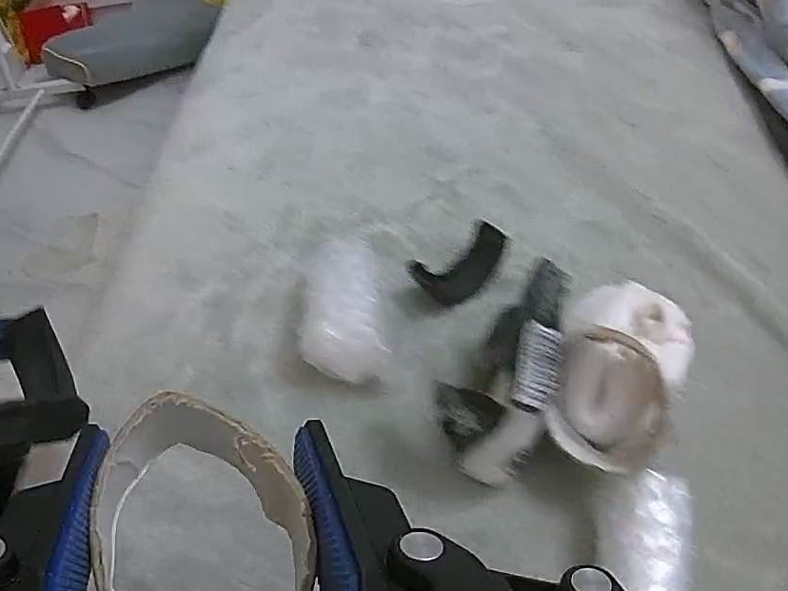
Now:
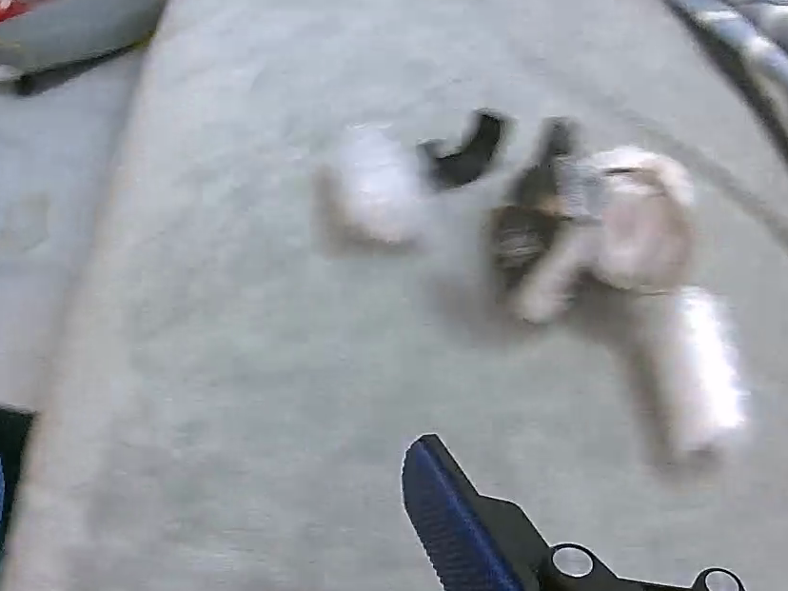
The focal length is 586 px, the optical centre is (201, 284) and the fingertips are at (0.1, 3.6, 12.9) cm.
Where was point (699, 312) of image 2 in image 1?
[655, 501]
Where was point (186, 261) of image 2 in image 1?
[151, 376]
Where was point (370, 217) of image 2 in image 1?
[328, 355]
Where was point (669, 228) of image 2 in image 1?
[646, 397]
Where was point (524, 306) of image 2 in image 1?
[473, 470]
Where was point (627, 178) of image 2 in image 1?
[605, 340]
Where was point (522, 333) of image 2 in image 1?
[470, 494]
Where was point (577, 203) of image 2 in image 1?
[525, 384]
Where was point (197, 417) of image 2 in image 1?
[130, 542]
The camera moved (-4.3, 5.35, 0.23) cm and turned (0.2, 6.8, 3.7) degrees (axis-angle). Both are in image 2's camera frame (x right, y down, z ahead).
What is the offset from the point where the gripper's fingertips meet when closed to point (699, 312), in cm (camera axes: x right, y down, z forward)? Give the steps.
Same point in image 1: (655, 501)
Lens distortion: too large to triangulate
Depth by eye ≈ 15.6 cm
Right of the camera ≈ 18.2 cm
Down from the camera ≈ 1.0 cm
From the fingertips = (right, down, depth) − fingertips = (18.2, 1.0, 15.6) − (0.1, 3.6, 12.9) = (18.1, -2.6, 2.7) cm
Between the fingers? no
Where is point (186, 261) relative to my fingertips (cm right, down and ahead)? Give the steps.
Same point in image 1: (151, 376)
Lens distortion: small
With the camera's turn undone = (151, 376) rotated by (-0.2, -6.8, -3.7) degrees = (86, 385)
Parallax in y = 385 − 261 = 124 px
Pixels from centre = 385 − 284 = 101 px
Depth = (focal length × move down − pixels from centre × move ahead) / parallax = (586 × 5.35 − 101 × 0.23) / 124 = (3135.1 − 23.23) / 124 = 3111.87 / 124 = 25.1 cm
Right of the camera = (x − centre x) × depth / focal length = (186 − 201) × 25.1 / 586 = -0.6 cm
Down from the camera = (y − centre y) × depth / focal length = (261 − 284) × 25.1 / 586 = -1.0 cm
From the fingertips = (right, down, depth) − fingertips = (-0.6, -1.0, 25.1) − (0.1, 3.6, 12.9) = (-0.7, -4.6, 12.2) cm
Between the fingers? no
